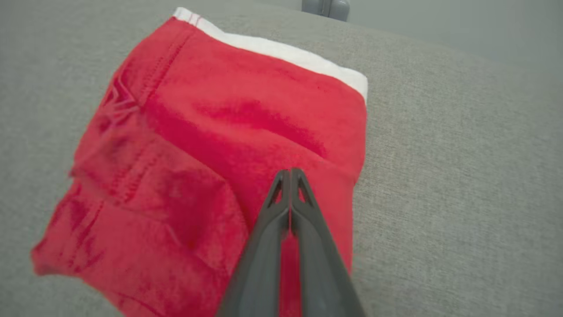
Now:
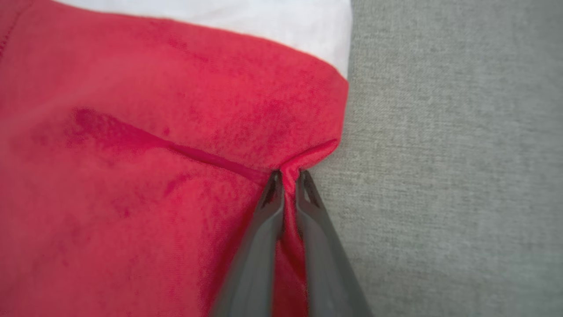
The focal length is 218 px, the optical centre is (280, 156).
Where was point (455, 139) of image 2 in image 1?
[420, 171]
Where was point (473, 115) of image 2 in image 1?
[432, 160]
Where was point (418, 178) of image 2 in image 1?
[397, 189]
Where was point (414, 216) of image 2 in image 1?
[393, 212]
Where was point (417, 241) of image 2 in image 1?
[393, 227]
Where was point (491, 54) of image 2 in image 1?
[446, 129]
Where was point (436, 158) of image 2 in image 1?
[408, 180]
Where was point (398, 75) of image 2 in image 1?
[390, 129]
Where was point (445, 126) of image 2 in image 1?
[415, 163]
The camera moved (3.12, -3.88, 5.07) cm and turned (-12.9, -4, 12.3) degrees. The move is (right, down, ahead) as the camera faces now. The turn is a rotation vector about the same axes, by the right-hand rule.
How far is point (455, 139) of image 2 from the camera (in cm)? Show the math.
Same point in image 1: (420, 171)
Lens distortion: small
Corrected for the turn = (420, 171) rotated by (12.9, 4, -12.3) degrees = (441, 87)
Disparity in y = 87 - 139 = -52 px
Pixels from centre = 87 - 156 = -69 px
Depth = (focal length * move down - pixels from centre * move ahead) / disparity = (218 * (-3.88) - (-69) * 5.07) / (-52) = (-845.84 - (-349.83)) / (-52) = -496.01 / (-52) = 9.5 cm
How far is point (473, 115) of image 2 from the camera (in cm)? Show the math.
Same point in image 1: (432, 160)
Lens distortion: too large to triangulate
Estimated depth ≈ 9.7 cm
